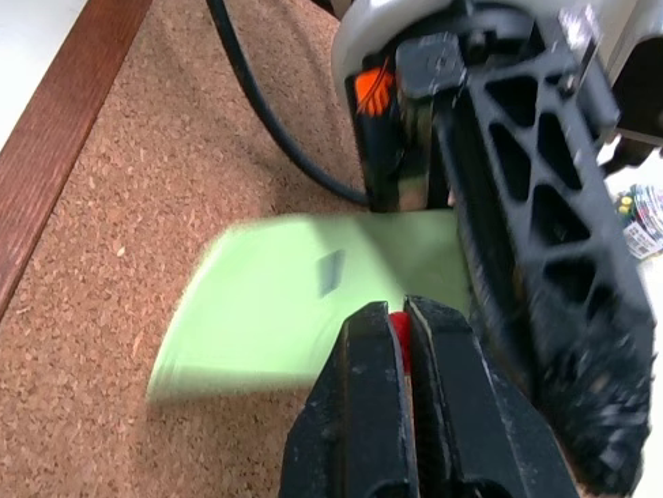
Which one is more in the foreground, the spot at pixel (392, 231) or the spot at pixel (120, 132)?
spot at pixel (392, 231)
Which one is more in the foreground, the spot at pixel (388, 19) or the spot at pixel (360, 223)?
spot at pixel (388, 19)
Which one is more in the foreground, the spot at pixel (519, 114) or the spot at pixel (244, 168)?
spot at pixel (519, 114)
